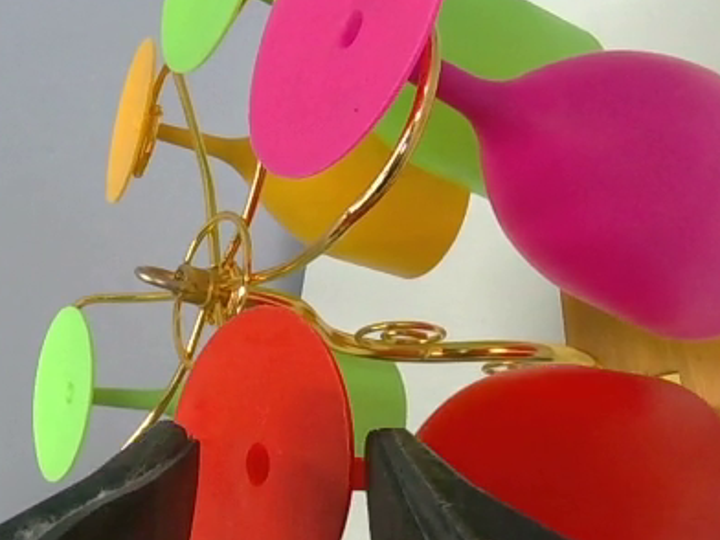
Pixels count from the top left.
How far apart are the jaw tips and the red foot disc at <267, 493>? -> roughly 0.5 inches
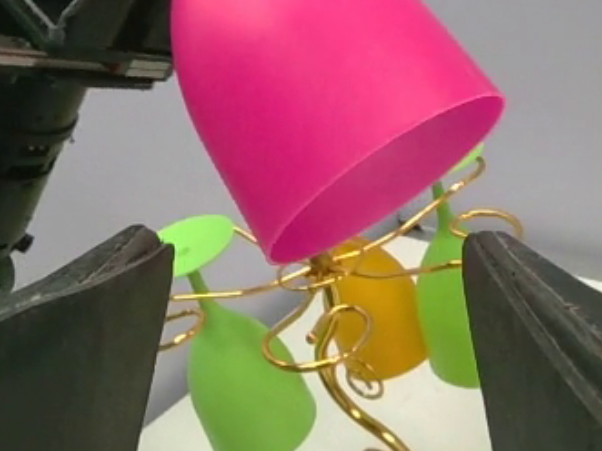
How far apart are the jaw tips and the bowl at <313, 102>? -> roughly 1.5 inches
